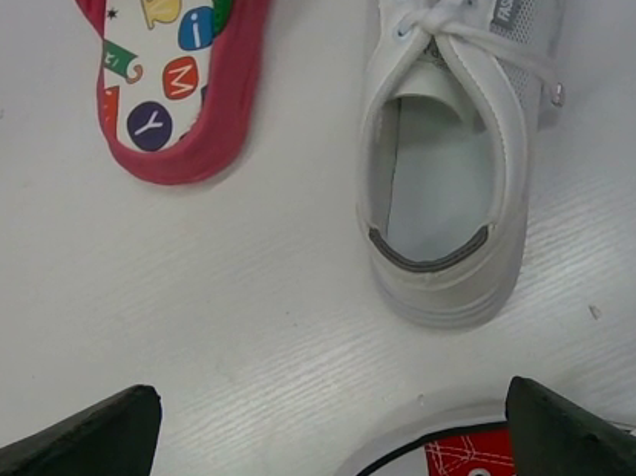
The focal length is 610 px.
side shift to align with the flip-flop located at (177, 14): 0.082 m left.
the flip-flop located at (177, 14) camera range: 0.303 m.
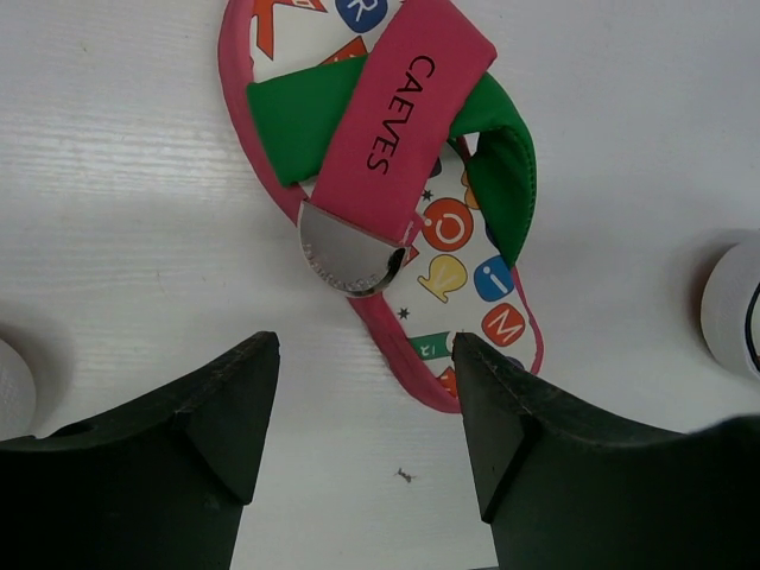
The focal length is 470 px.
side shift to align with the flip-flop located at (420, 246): 0.025 m right.
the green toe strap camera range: 0.192 m.
